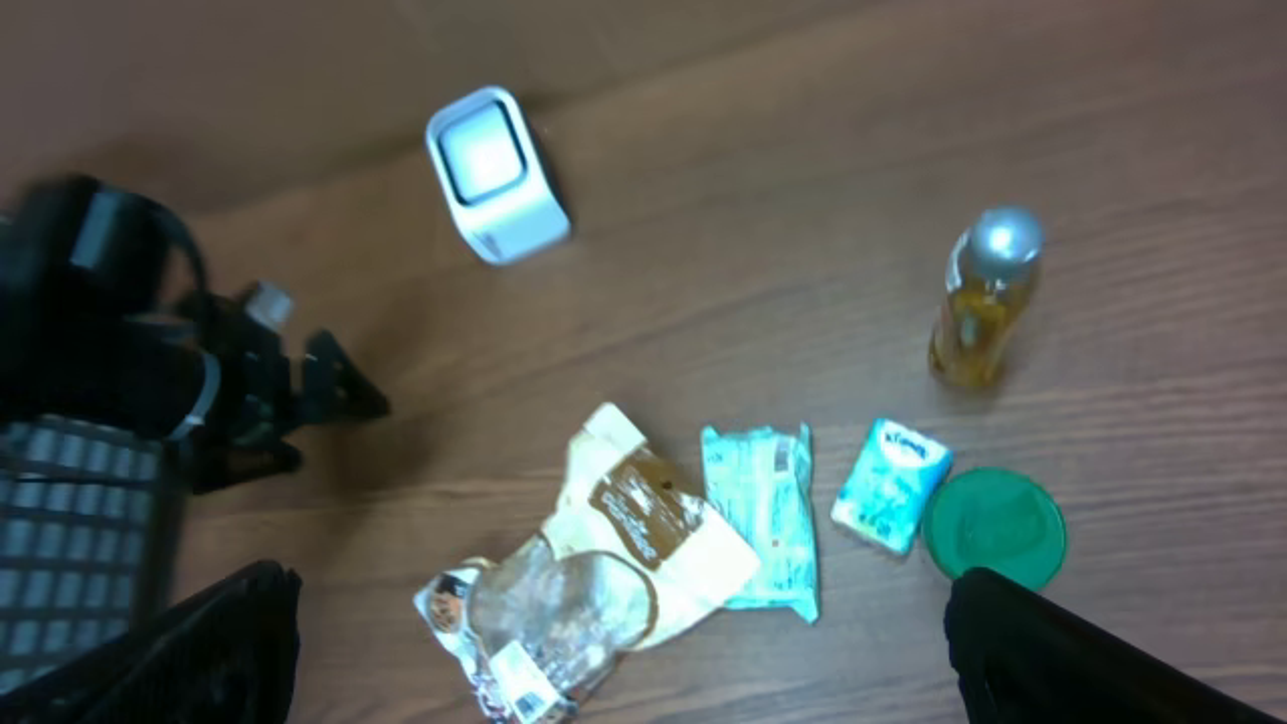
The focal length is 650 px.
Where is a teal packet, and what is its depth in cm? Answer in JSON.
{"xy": [757, 461], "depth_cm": 45.1}
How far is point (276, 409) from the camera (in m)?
0.41
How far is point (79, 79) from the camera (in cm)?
61.0
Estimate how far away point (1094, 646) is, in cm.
6.9
